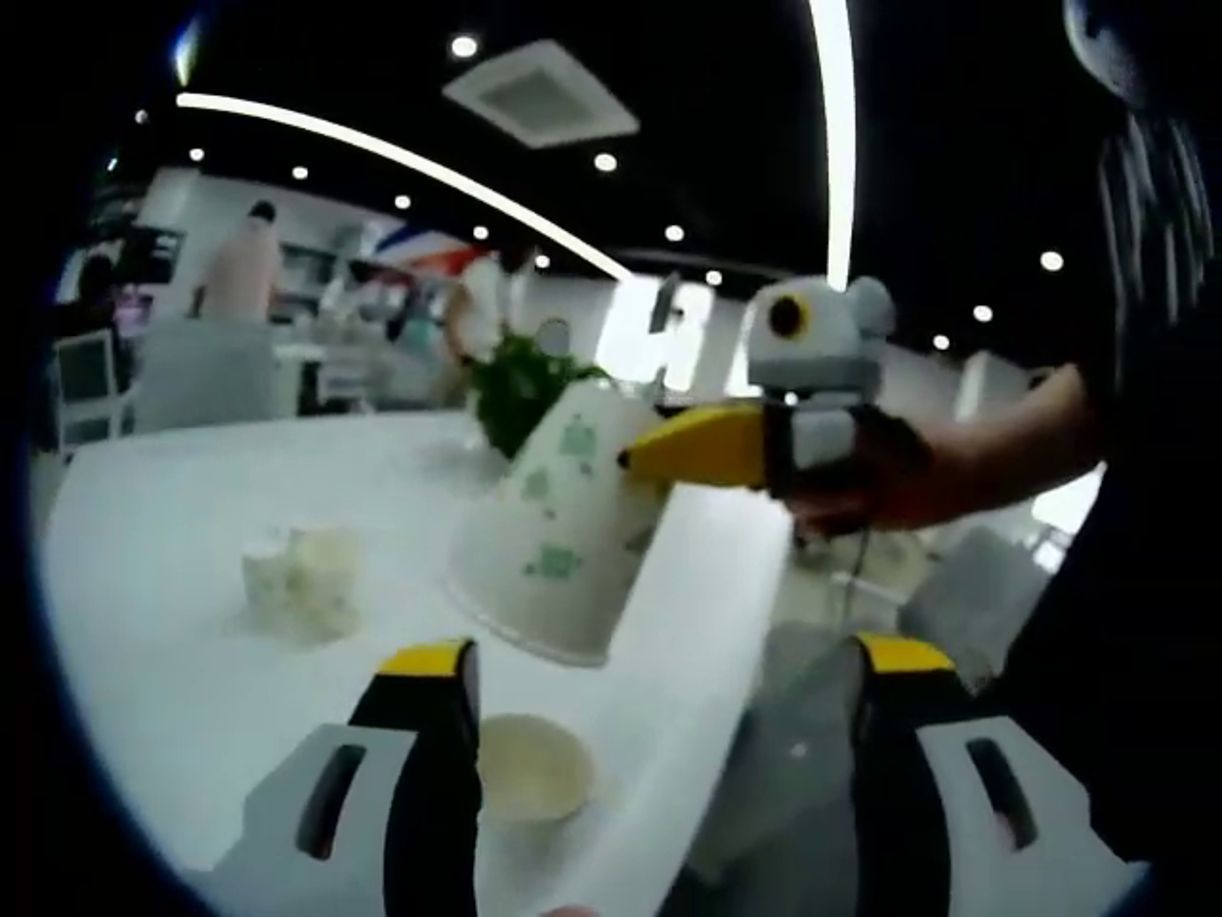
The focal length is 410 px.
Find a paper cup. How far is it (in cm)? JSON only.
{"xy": [545, 558], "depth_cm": 11.1}
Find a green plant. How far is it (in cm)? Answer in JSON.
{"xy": [520, 383], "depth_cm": 73.2}
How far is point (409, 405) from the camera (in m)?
2.581
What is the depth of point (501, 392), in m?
0.766
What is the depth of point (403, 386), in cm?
251.9
